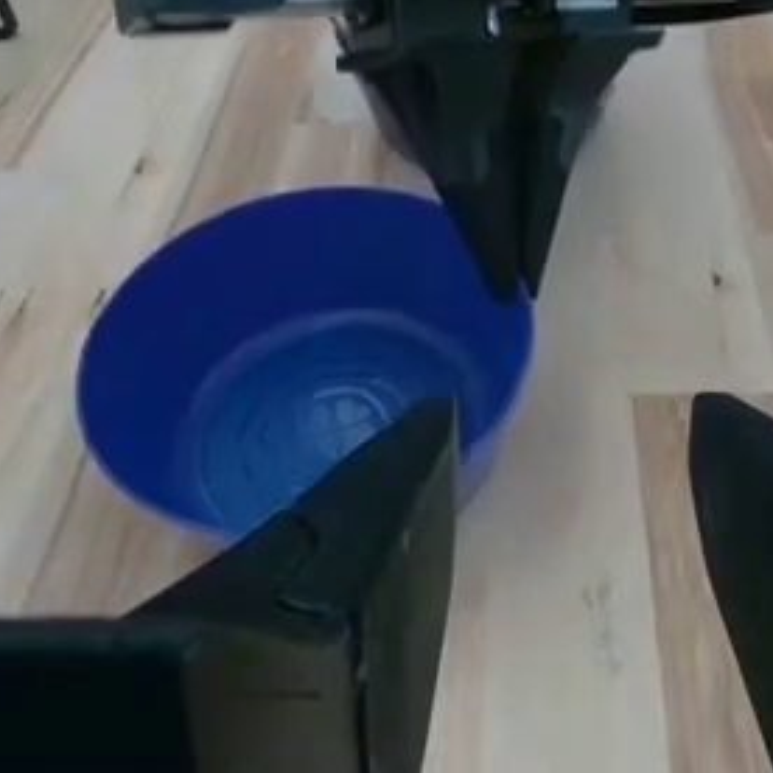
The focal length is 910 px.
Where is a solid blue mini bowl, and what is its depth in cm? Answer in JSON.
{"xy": [303, 317], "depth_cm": 28.5}
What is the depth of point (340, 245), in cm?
27.8
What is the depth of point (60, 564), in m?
0.245
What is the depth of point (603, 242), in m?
0.330
